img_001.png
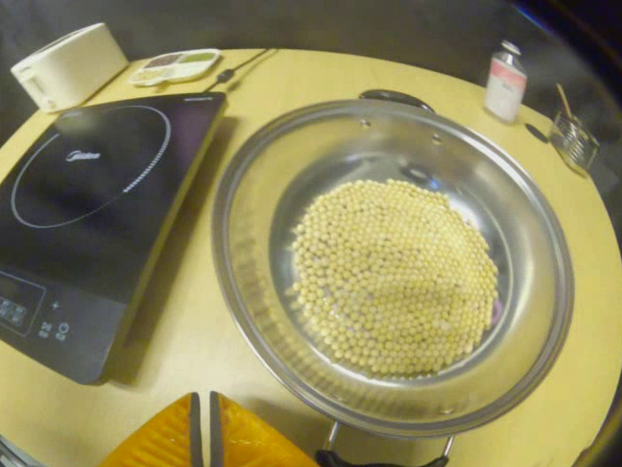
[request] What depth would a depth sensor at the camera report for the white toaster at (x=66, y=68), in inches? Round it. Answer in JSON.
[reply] {"answer_in": 13}
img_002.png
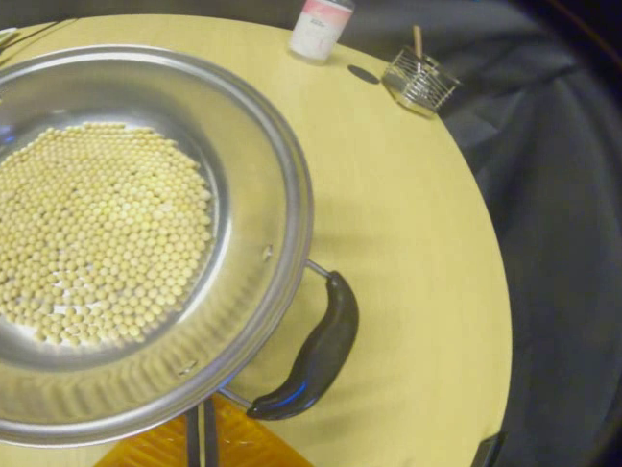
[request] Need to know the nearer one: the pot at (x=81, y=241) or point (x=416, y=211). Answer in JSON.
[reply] {"answer": "pot at (x=81, y=241)"}
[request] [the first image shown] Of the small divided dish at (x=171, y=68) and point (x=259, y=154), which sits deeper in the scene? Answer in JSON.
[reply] {"answer": "small divided dish at (x=171, y=68)"}
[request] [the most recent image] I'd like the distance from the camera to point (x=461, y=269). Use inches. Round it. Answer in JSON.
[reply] {"answer_in": 12}
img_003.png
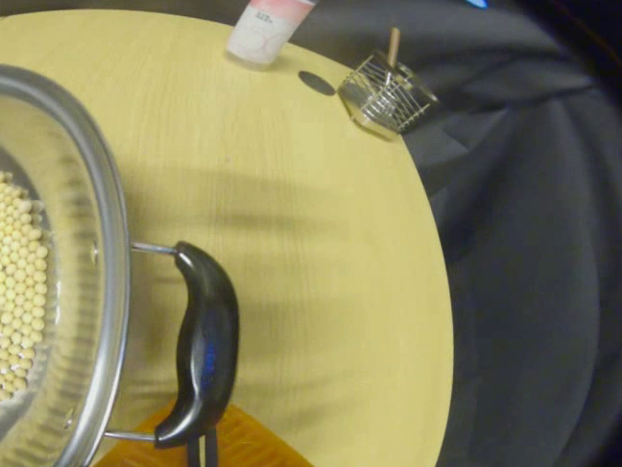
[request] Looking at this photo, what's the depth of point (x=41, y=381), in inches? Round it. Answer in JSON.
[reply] {"answer_in": 3}
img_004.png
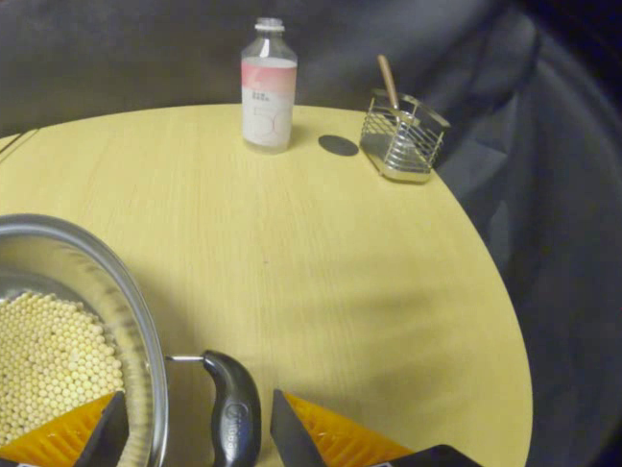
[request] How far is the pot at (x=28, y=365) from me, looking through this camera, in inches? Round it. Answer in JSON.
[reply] {"answer_in": 5}
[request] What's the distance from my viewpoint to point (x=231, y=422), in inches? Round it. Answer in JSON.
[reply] {"answer_in": 4}
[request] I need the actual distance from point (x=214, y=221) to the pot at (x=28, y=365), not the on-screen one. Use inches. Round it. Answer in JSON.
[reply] {"answer_in": 9}
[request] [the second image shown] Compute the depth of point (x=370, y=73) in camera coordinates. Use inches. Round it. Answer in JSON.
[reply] {"answer_in": 19}
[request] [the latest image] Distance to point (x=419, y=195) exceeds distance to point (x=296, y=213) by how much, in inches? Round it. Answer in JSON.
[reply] {"answer_in": 3}
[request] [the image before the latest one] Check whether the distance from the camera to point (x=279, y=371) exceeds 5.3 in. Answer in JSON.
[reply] {"answer": true}
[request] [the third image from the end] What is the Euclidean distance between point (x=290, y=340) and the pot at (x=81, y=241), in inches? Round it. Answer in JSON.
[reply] {"answer_in": 6}
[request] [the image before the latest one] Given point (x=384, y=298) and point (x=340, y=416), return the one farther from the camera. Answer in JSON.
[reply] {"answer": "point (x=384, y=298)"}
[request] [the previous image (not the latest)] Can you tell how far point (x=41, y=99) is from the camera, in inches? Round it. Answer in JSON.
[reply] {"answer_in": 4}
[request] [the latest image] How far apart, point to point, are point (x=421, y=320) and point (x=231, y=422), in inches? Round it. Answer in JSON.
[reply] {"answer_in": 7}
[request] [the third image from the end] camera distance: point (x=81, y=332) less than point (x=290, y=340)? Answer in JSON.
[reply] {"answer": true}
